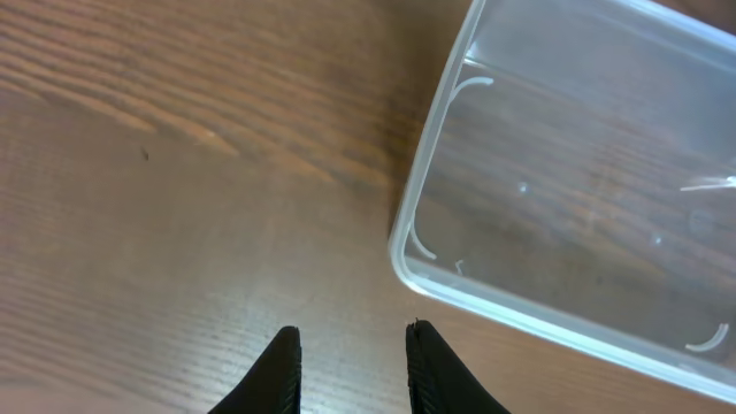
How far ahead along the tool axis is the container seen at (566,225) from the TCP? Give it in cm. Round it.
18 centimeters

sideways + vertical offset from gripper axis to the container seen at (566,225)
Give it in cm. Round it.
right 15 centimeters / down 7 centimeters

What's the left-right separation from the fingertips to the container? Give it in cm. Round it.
right 15 centimeters

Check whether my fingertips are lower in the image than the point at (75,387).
no

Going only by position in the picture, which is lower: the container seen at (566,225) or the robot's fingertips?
the robot's fingertips

